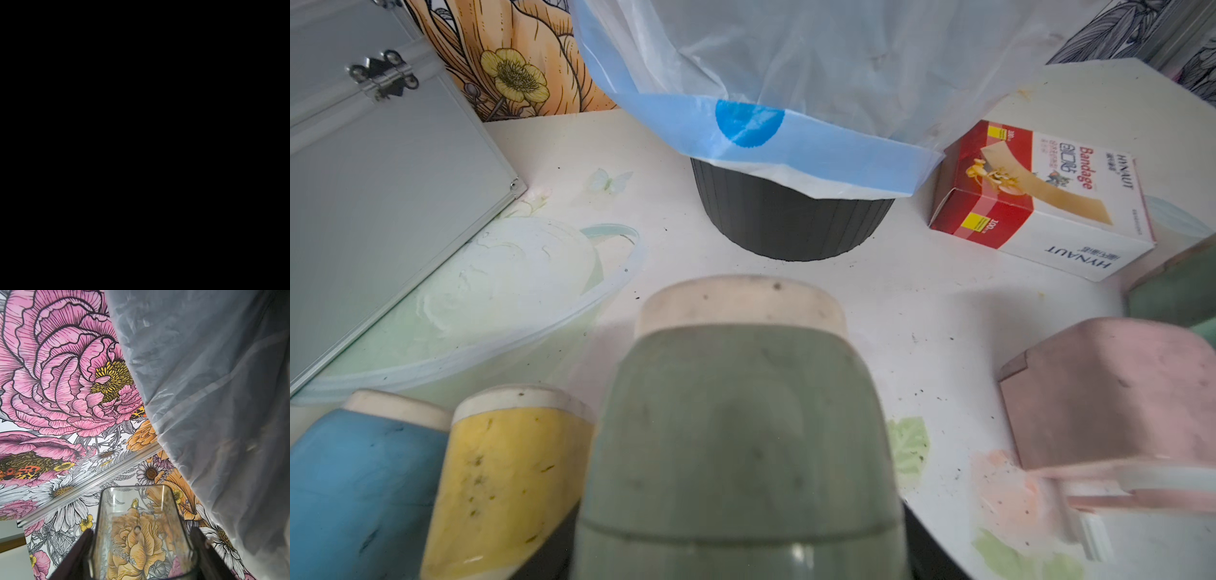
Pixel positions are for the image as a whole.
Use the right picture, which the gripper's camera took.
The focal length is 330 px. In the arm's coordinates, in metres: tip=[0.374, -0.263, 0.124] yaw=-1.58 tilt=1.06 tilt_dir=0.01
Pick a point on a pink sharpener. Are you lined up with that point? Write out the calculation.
Pink sharpener: at (1111, 402)
Spot straight below the gripper: (747, 489)
Error right in the picture ≈ 0.165 m
Error up in the picture ≈ 0.028 m
Picture right, in the arm's axes = (cos(yaw), sin(yaw)) = (cos(-1.58), sin(-1.58)) = (-0.009, -1.000)
Picture up, in the arm's axes = (-sin(yaw), cos(yaw)) = (1.000, -0.009)
Move = error right × picture right + error up × picture up = 0.165 × (-0.009, -1.000) + 0.028 × (1.000, -0.009) = (0.027, -0.165) m
Goal = tip + move = (0.374, -0.263) + (0.027, -0.165) = (0.401, -0.428) m
Distance to move = √(0.027² + (-0.165)²) = 0.167 m
Lined up (within 0.02 m)? 0.167 ≥ 0.02, so no
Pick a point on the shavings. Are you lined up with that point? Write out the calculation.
Shavings: at (912, 337)
Spot straight below the gripper: (747, 489)
Error right in the picture ≈ 0.123 m
Error up in the picture ≈ 0.090 m
Picture right, in the arm's axes = (cos(yaw), sin(yaw)) = (cos(-1.58), sin(-1.58)) = (-0.009, -1.000)
Picture up, in the arm's axes = (-sin(yaw), cos(yaw)) = (1.000, -0.009)
Move = error right × picture right + error up × picture up = 0.123 × (-0.009, -1.000) + 0.090 × (1.000, -0.009) = (0.089, -0.124) m
Goal = tip + move = (0.374, -0.263) + (0.089, -0.124) = (0.463, -0.387) m
Distance to move = √(0.089² + (-0.124)²) = 0.153 m
Lined up (within 0.02 m)? 0.153 ≥ 0.02, so no
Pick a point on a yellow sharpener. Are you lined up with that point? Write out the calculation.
Yellow sharpener: at (506, 478)
Spot straight below the gripper: (747, 489)
Error right in the picture ≈ -0.092 m
Error up in the picture ≈ -0.001 m
Picture right, in the arm's axes = (cos(yaw), sin(yaw)) = (cos(-1.58), sin(-1.58)) = (-0.009, -1.000)
Picture up, in the arm's axes = (-sin(yaw), cos(yaw)) = (1.000, -0.009)
Move = error right × picture right + error up × picture up = -0.092 × (-0.009, -1.000) + (-0.001) × (1.000, -0.009) = (0.000, 0.092) m
Goal = tip + move = (0.374, -0.263) + (0.000, 0.092) = (0.374, -0.171) m
Distance to move = √(0.000² + 0.092²) = 0.092 m
Lined up (within 0.02 m)? 0.092 ≥ 0.02, so no
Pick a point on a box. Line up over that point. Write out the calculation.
Box: at (1042, 201)
Spot straight below the gripper: (747, 489)
Error right in the picture ≈ 0.229 m
Error up in the picture ≈ 0.176 m
Picture right, in the arm's axes = (cos(yaw), sin(yaw)) = (cos(-1.58), sin(-1.58)) = (-0.009, -1.000)
Picture up, in the arm's axes = (-sin(yaw), cos(yaw)) = (1.000, -0.009)
Move = error right × picture right + error up × picture up = 0.229 × (-0.009, -1.000) + 0.176 × (1.000, -0.009) = (0.174, -0.231) m
Goal = tip + move = (0.374, -0.263) + (0.174, -0.231) = (0.548, -0.494) m
Distance to move = √(0.174² + (-0.231)²) = 0.289 m
Already lined up (within 0.02 m)? 0.289 ≥ 0.02, so no
